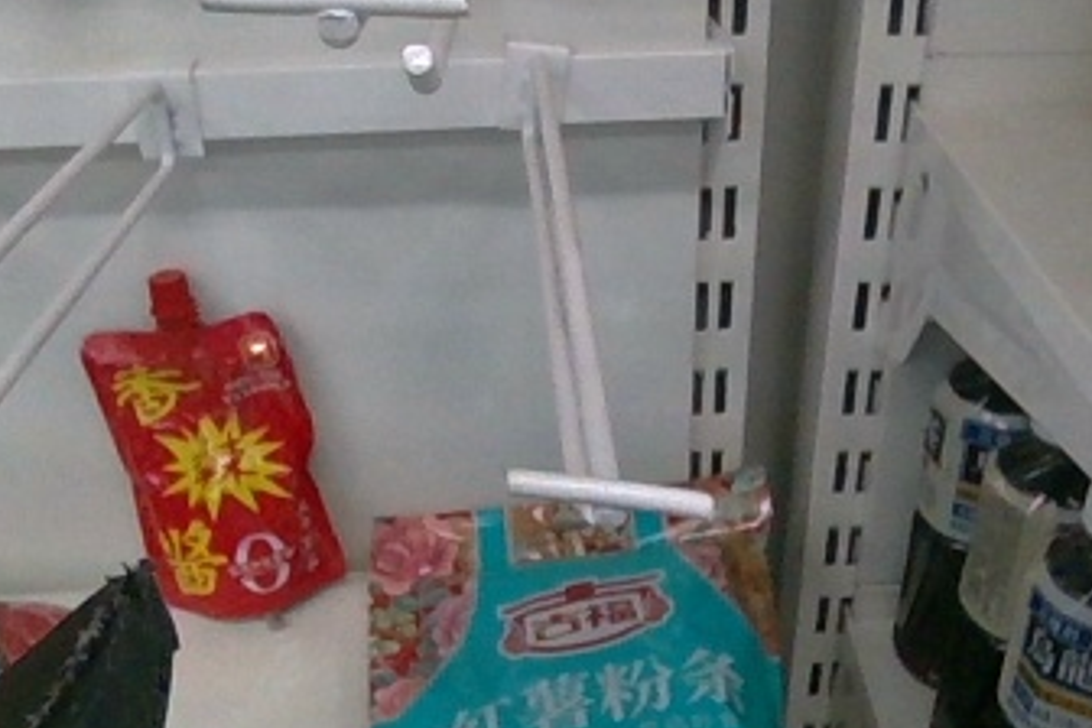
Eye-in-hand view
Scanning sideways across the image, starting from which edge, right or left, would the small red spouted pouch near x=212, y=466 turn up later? right
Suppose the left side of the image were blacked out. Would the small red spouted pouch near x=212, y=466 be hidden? yes
